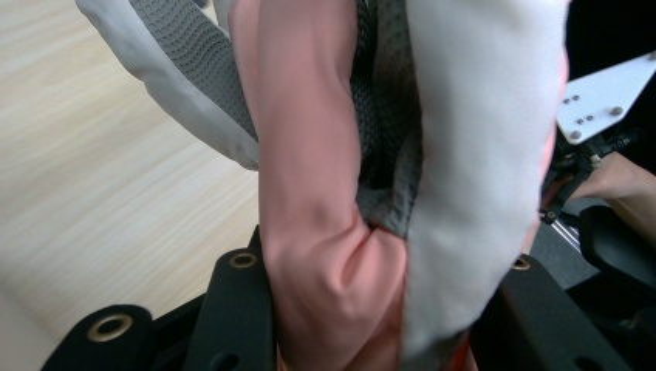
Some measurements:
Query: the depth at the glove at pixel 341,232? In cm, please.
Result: 6.3 cm
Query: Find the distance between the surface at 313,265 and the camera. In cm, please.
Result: 6.2 cm
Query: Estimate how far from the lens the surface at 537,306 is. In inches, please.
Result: 2.4 in
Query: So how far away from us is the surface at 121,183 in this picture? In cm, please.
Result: 28.7 cm
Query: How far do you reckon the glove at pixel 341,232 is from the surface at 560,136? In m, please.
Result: 0.325 m
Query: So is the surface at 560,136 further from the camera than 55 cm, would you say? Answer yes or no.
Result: no
